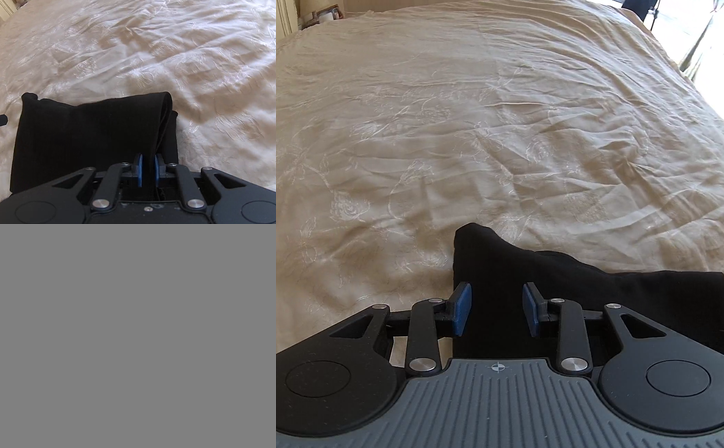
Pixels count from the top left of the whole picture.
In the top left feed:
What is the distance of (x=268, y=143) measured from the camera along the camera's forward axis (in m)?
0.162

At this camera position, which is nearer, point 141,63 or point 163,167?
point 163,167

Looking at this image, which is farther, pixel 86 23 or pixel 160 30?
pixel 86 23

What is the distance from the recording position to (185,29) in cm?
27.5

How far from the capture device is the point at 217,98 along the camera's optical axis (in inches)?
8.25

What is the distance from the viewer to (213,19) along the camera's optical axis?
0.269 meters

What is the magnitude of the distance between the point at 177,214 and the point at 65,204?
0.043 meters

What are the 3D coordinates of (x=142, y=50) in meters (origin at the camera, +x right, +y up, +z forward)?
(0.008, 0.115, 0.286)

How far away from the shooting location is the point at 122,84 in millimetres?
264

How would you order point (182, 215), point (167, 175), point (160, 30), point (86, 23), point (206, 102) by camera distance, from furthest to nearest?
point (86, 23), point (160, 30), point (206, 102), point (167, 175), point (182, 215)

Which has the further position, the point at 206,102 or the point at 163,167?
the point at 206,102

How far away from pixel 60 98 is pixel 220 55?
0.307m

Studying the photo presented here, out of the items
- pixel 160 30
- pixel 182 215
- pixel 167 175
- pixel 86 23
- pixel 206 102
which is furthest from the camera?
pixel 86 23

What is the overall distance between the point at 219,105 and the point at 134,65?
0.512 ft

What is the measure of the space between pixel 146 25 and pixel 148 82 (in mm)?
158

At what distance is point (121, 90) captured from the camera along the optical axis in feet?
0.854

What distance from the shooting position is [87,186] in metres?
0.073

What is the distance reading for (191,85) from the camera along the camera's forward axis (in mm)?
227

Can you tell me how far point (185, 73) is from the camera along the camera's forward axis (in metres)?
0.235

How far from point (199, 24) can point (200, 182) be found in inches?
11.91

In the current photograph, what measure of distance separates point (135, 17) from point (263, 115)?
33.8 centimetres

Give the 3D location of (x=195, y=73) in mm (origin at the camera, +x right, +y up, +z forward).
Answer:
(86, 60, 230)

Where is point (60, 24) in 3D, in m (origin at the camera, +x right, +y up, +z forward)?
(-0.285, 0.314, 0.471)
